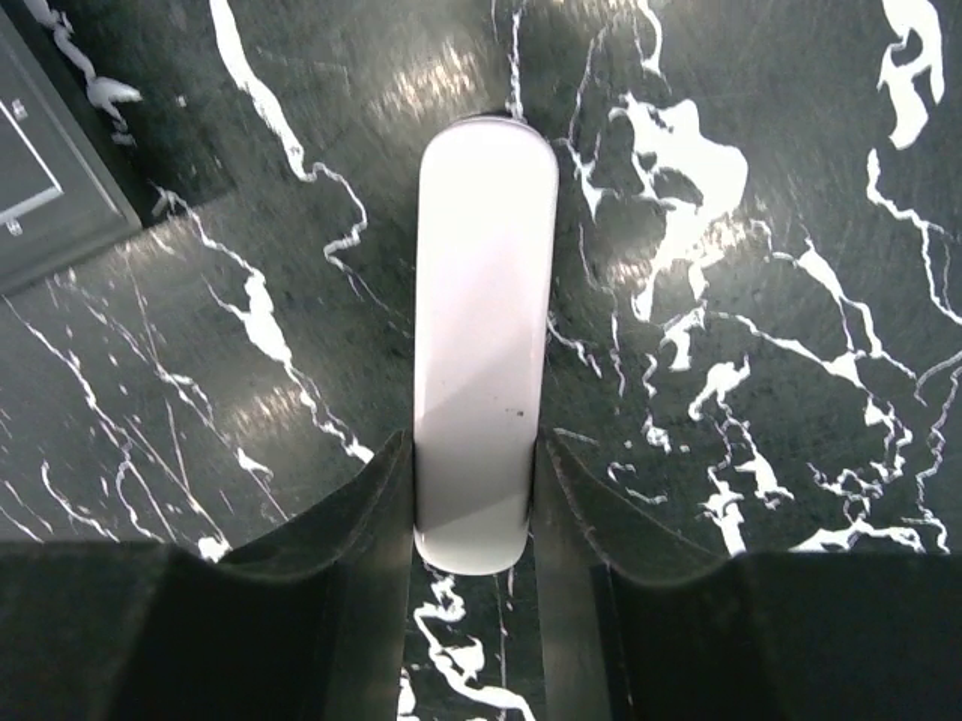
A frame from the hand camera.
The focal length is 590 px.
[request] What width must the gripper clear to close on the white rounded stick located at x=489, y=168? Measure in m.
[reply] 0.027
[request] how long the white rounded stick located at x=489, y=168 in real life
Measure in m.
[reply] 0.103
